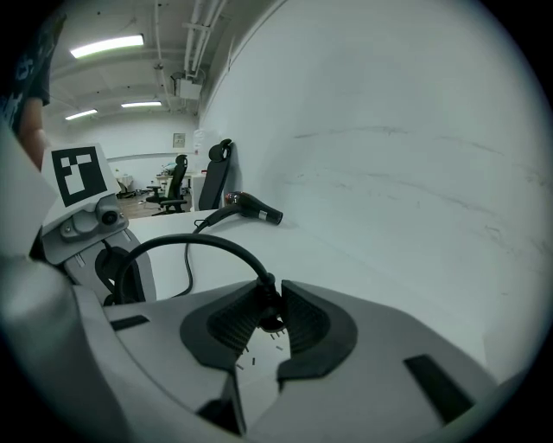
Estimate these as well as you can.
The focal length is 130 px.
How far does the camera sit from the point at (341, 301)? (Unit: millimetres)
64 millimetres.
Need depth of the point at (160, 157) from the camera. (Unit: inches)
123.9 inches.
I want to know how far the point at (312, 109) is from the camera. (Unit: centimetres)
33.3 centimetres.
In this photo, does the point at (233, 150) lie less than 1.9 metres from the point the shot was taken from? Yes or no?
Yes.
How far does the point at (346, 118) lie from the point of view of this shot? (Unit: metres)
0.261 metres.
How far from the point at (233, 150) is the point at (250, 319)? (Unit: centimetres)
106.5 centimetres.
